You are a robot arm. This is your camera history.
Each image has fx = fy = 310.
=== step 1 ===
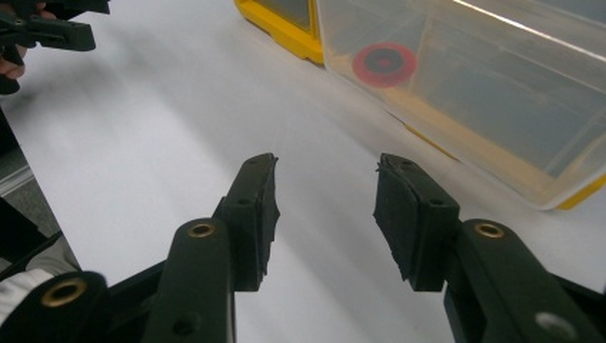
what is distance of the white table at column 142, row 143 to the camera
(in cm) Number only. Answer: 30.1
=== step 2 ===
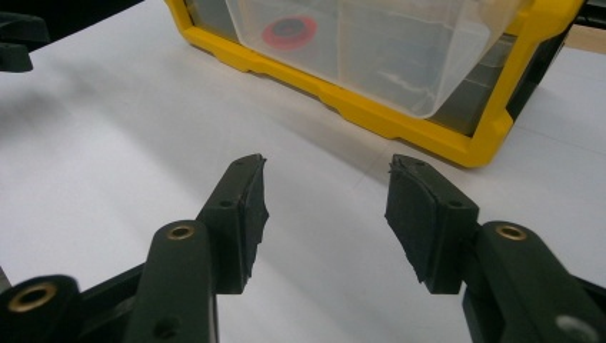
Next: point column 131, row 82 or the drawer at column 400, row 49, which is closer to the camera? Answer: drawer at column 400, row 49
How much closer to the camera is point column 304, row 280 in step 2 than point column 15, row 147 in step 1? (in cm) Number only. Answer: 103.3
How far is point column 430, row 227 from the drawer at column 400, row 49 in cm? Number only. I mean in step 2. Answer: 7.0
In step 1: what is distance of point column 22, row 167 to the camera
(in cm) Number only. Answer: 118.0
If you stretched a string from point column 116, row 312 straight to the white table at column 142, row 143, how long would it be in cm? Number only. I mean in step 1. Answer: 27.2
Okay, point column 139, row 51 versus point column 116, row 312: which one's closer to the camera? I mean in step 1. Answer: point column 116, row 312
